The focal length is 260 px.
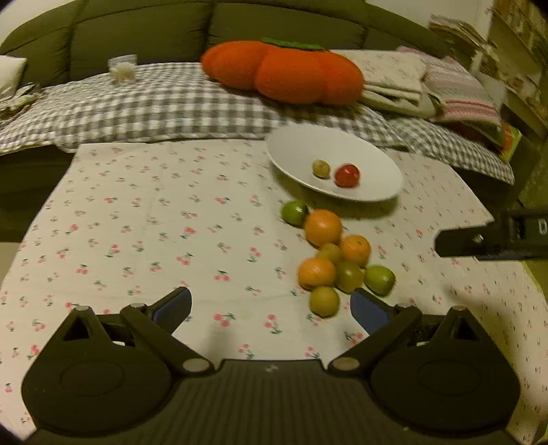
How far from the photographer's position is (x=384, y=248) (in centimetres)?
28.5

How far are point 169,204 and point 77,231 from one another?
0.123 m

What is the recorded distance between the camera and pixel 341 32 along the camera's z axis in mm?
706

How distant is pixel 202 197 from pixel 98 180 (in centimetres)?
17.2

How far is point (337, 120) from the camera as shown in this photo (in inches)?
18.12

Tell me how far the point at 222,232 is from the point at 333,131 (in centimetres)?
28.2

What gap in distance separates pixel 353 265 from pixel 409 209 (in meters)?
0.189

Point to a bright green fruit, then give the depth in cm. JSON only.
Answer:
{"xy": [379, 280], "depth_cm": 22.9}

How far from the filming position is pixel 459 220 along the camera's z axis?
0.354 metres

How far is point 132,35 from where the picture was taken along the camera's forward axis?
60.2 centimetres

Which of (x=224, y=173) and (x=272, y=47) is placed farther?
(x=272, y=47)

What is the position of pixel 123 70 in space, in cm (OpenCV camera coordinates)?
(-34.7, -37.8, 44.2)

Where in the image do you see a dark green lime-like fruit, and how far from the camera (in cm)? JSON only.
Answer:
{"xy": [294, 211], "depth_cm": 27.9}

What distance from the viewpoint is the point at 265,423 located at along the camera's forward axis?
0.135 ft

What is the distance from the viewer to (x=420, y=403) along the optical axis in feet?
0.131

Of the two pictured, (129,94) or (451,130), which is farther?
(451,130)

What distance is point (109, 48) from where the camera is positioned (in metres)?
0.603

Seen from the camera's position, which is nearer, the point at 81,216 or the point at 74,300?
the point at 74,300

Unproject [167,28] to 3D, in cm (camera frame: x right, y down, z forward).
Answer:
(-35.3, -69.5, 62.2)
